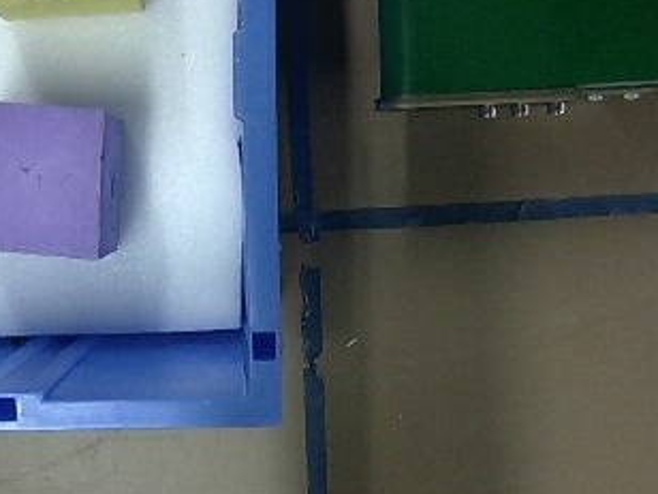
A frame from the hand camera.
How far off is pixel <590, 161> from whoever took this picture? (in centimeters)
49.2 cm or so.

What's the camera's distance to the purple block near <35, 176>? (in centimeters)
39.2 cm.

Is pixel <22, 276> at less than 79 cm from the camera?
yes

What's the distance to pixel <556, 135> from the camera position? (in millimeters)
490 mm from the camera.

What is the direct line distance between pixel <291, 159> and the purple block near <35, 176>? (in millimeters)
They're about 135 mm apart.

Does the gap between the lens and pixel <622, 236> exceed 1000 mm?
no

